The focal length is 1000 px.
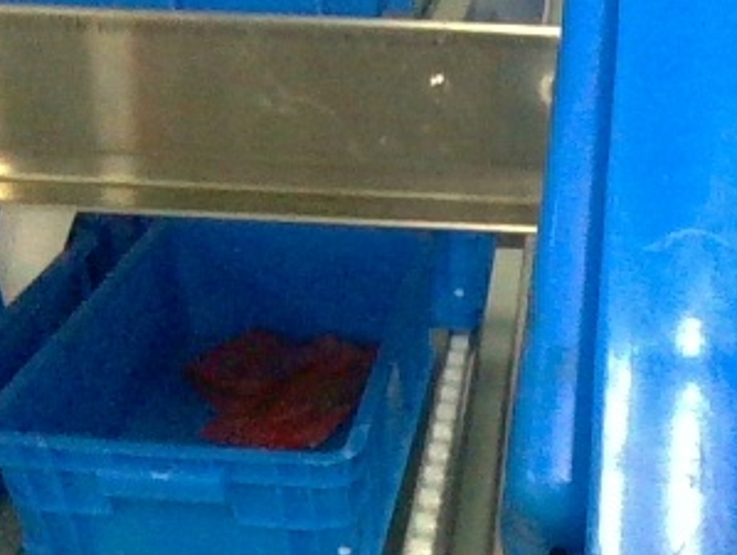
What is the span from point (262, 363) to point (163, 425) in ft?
0.412

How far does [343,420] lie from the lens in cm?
107.8

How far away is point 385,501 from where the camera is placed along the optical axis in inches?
36.07

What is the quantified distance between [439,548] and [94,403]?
0.395 meters

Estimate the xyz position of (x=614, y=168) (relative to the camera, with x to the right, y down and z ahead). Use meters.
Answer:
(0.022, -0.010, 0.090)

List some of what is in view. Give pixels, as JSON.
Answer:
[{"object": "smaller blue box", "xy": [218, 430]}]

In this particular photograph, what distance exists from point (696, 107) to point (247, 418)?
40.72 inches

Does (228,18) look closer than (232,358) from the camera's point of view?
Yes

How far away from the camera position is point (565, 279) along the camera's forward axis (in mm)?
92

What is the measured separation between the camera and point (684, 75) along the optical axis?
9.3cm

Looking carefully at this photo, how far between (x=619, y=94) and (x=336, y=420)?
99.9 centimetres

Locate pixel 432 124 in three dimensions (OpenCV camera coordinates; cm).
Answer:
(3.1, -7.1, 47.5)

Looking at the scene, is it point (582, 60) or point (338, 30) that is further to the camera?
point (338, 30)

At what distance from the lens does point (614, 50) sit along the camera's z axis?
99 mm

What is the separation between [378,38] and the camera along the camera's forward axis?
0.461 meters

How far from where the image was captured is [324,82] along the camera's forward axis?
0.477 metres

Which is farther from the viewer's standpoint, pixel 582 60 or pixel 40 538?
pixel 40 538

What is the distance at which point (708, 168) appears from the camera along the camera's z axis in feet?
0.286
